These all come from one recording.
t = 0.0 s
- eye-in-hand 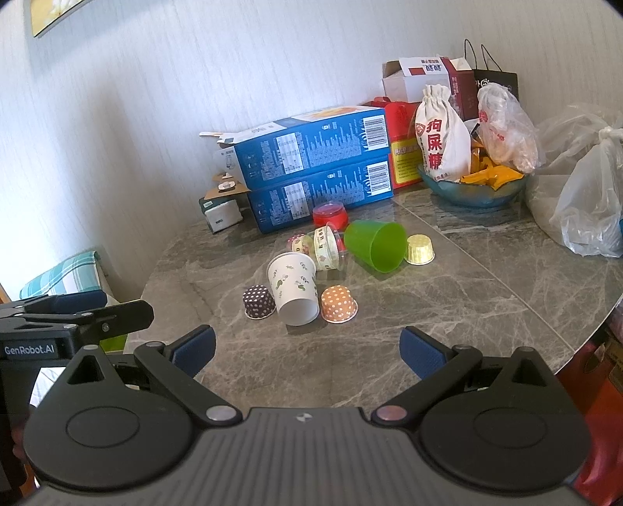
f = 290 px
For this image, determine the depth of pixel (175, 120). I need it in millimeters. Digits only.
669

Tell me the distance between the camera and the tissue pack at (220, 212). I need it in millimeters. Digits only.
682

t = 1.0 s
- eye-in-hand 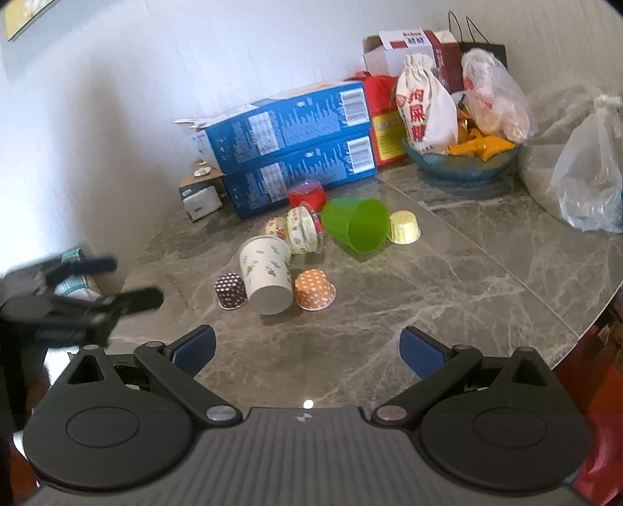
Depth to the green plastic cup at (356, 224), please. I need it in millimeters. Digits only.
374

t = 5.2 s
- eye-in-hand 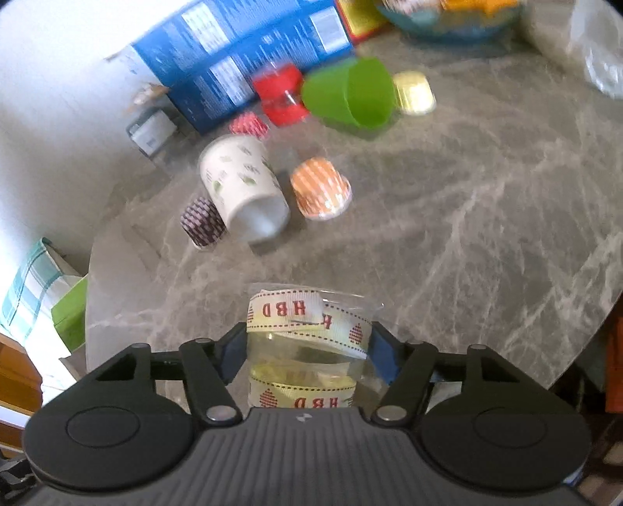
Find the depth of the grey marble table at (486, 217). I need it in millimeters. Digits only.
179

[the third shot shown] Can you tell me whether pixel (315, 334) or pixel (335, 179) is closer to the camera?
pixel (315, 334)

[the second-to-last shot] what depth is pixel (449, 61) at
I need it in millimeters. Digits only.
605

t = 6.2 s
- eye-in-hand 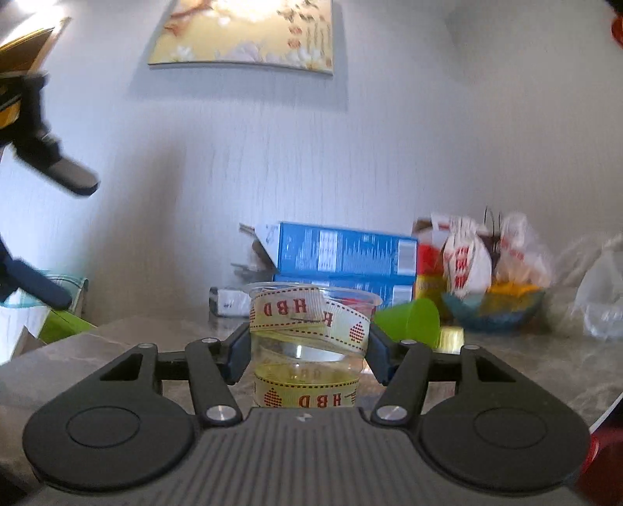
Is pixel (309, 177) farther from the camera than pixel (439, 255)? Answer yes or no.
yes

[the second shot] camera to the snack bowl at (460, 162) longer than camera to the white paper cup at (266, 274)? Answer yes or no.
yes

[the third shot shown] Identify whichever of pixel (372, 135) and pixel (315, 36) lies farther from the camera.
pixel (315, 36)

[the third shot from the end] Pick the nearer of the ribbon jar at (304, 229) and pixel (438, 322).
pixel (438, 322)

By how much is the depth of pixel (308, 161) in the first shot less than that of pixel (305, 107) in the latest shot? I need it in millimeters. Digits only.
339

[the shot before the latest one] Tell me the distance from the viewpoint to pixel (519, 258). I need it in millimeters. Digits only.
156

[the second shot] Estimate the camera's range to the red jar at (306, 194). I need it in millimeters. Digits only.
431

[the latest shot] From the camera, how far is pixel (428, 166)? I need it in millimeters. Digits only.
974

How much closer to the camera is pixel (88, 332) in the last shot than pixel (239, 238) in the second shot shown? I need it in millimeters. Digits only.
220

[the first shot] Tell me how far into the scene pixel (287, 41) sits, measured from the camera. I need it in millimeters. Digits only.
626

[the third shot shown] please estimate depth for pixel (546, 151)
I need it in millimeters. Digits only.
178

